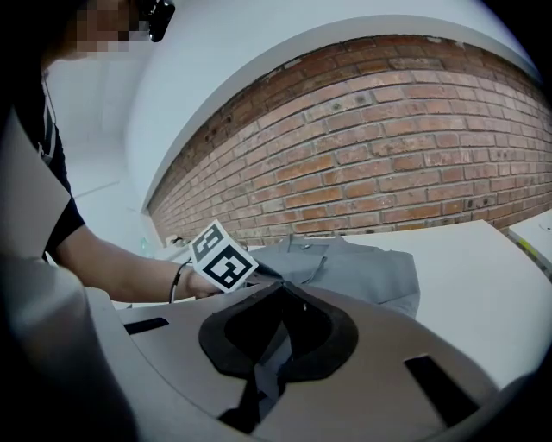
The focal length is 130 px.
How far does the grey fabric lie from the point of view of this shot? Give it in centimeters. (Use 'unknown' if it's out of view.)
25 cm
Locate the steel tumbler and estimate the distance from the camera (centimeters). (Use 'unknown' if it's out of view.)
unknown
